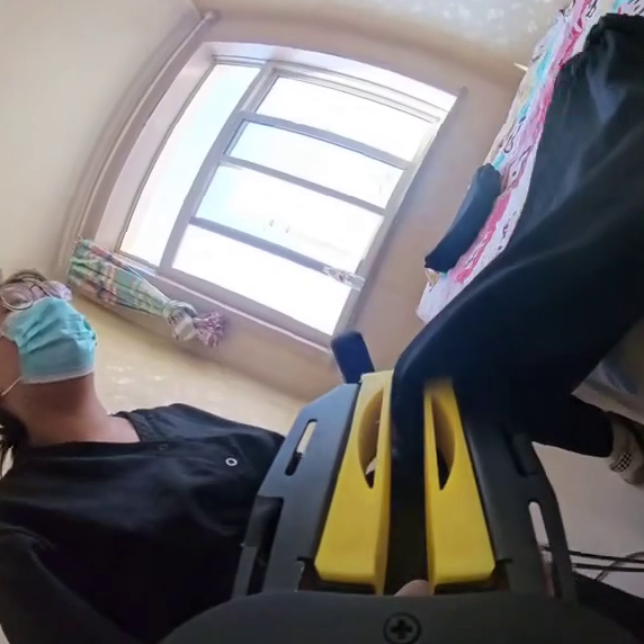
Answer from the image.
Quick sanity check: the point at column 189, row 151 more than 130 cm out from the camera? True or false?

true

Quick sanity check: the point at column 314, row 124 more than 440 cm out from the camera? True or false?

false

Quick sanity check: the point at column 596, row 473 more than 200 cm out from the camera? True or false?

false

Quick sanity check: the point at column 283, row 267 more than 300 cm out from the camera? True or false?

false

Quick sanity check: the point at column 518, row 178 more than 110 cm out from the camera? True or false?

false

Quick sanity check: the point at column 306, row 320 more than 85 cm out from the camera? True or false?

true

